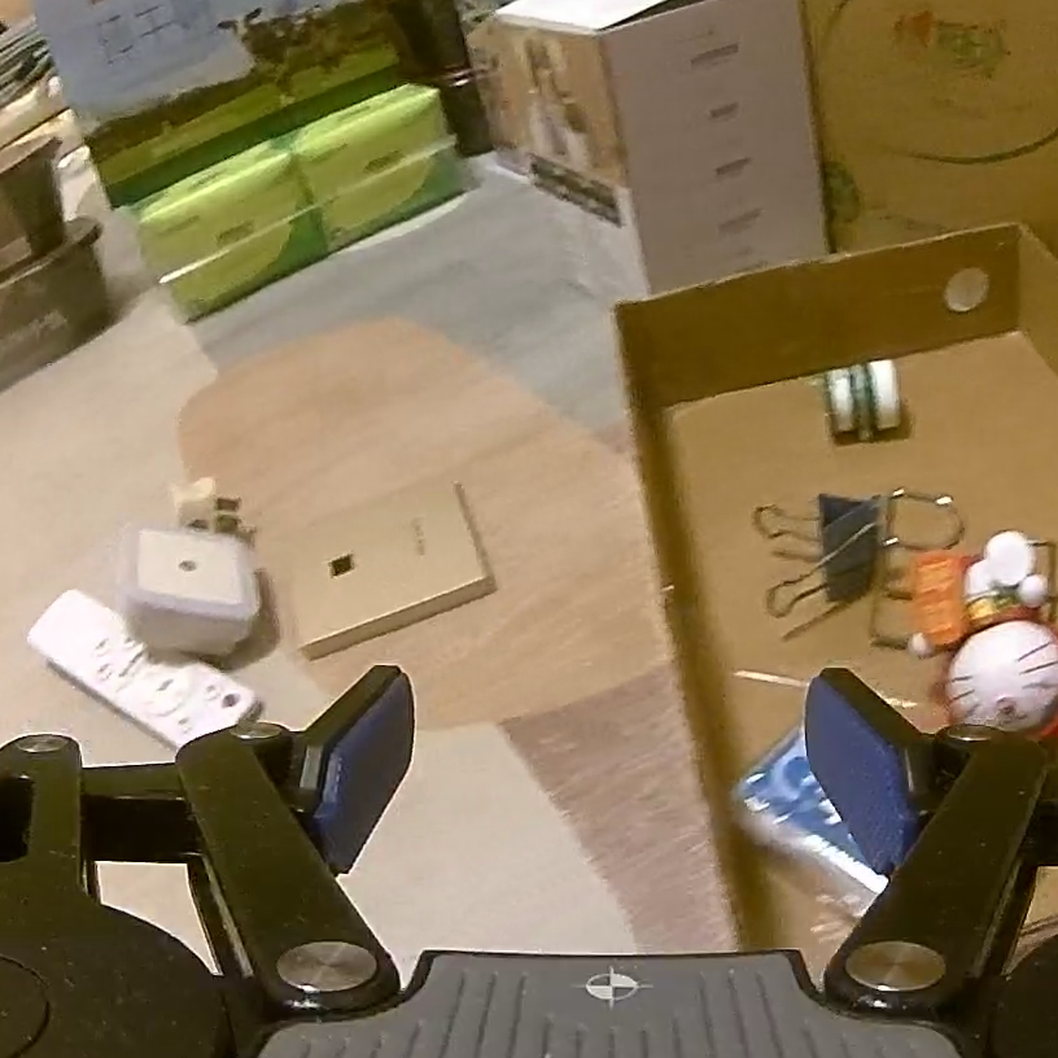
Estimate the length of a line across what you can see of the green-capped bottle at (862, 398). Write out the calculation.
Real span ≈ 3.7 cm
Edge pixels: (857, 363), (870, 441)
Apparent span = sqrt((870 - 857)^2 + (441 - 363)^2) = 79 px
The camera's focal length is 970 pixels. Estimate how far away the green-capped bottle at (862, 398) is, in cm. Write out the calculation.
Depth = focal length * real span / apparent span = 970 * 3.7 / 79 = 45.4 cm
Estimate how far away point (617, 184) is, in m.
0.502
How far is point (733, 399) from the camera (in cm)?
48.3
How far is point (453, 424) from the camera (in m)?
0.520
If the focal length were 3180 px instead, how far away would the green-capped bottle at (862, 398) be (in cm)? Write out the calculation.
Depth = focal length * real span / apparent span = 3180 * 3.7 / 79 = 148.9 cm
